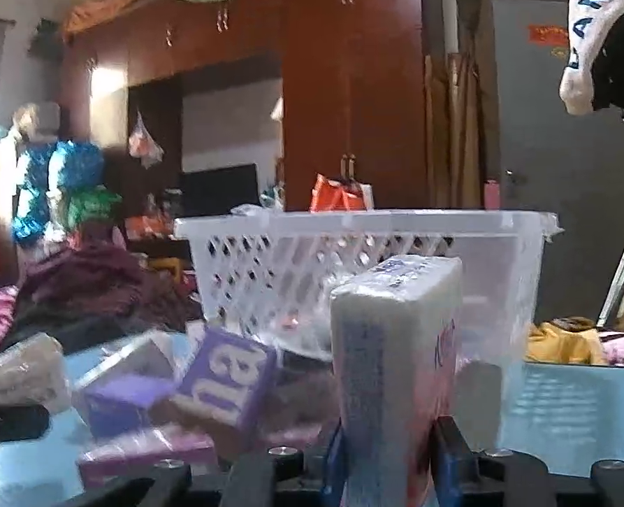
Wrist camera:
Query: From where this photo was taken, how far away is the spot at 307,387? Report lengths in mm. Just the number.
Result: 239
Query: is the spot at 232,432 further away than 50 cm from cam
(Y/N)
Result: N.
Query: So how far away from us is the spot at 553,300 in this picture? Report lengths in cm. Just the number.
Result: 246.7
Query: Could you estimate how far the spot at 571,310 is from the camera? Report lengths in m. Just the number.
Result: 2.428
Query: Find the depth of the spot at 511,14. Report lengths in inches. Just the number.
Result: 96.2
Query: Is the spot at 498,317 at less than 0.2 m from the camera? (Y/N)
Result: N.
